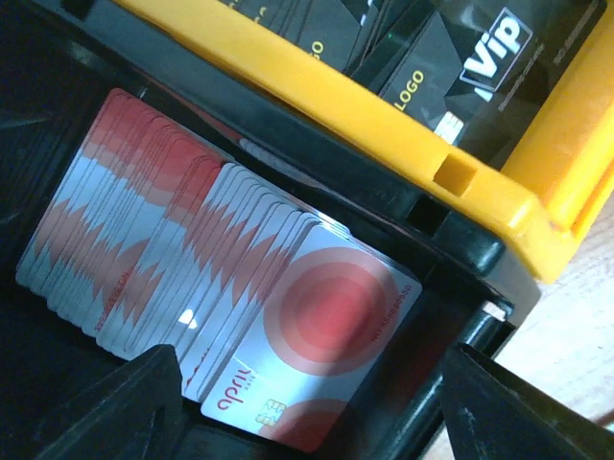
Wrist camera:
<question>Given the surface at column 582, row 219 and the surface at column 288, row 370, return the one farther from the camera.</question>
<answer>surface at column 288, row 370</answer>
<question>How far does the camera sit from the surface at column 424, row 70 in m? A rough figure will do. Digits only.</question>
<answer>0.14</answer>
<question>Distance of the surface at column 221, row 394 from the lens in m? A rough figure will do. Digits only.</question>
<answer>0.14</answer>
